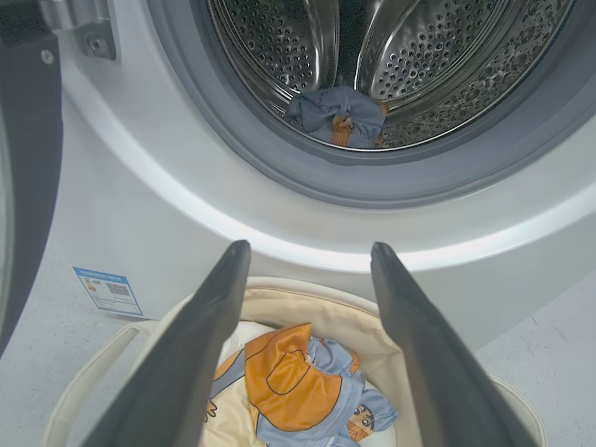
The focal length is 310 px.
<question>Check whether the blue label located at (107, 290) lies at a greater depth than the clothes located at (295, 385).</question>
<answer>yes</answer>
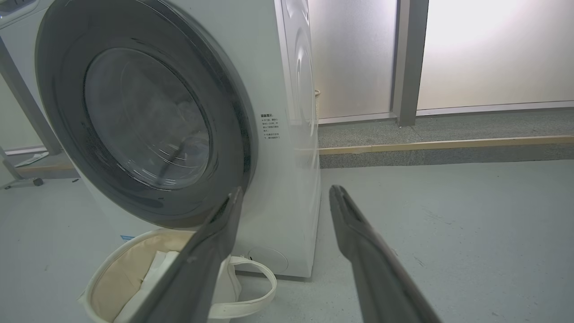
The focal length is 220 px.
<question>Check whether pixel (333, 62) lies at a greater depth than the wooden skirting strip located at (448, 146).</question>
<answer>yes</answer>
